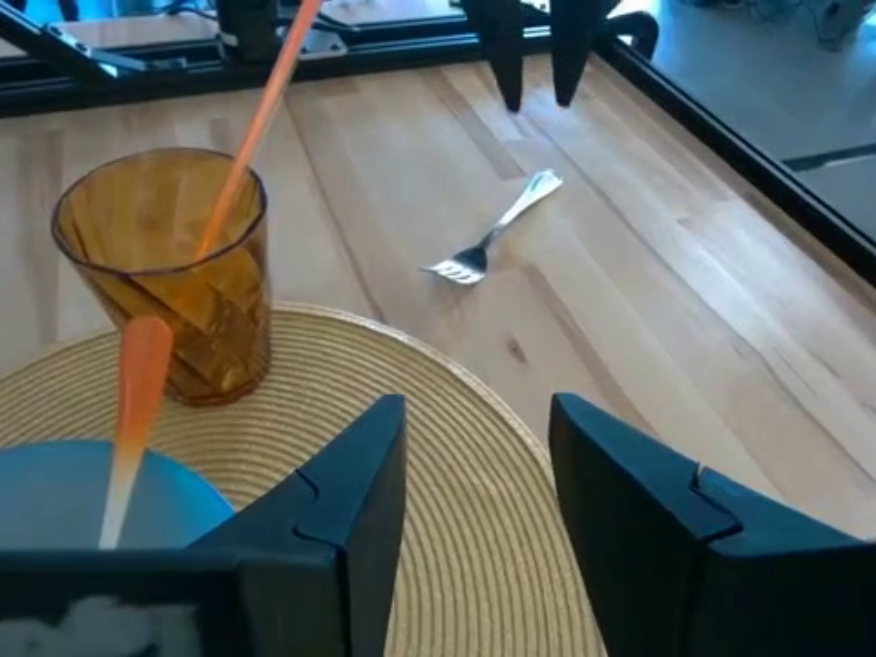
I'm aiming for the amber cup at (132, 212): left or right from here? The answer is left.
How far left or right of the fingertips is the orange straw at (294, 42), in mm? Probably 71 mm to the left.
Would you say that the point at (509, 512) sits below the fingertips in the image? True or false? True.
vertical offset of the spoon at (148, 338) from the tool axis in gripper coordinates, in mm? The gripper's vertical error to the spoon at (148, 338), expressed in its own frame, is 26 mm down.
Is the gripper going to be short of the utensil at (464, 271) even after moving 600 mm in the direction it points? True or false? false
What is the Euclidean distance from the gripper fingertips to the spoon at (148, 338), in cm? Around 15.9 cm to the spoon at (148, 338).
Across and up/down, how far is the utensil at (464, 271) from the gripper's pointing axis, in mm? Go 10 mm to the right and 53 mm down.
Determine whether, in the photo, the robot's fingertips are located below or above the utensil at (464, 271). In the photo, the robot's fingertips are below the utensil at (464, 271).
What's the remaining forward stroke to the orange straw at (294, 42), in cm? Approximately 19.0 cm.
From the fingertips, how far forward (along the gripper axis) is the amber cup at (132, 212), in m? Still 0.189 m.
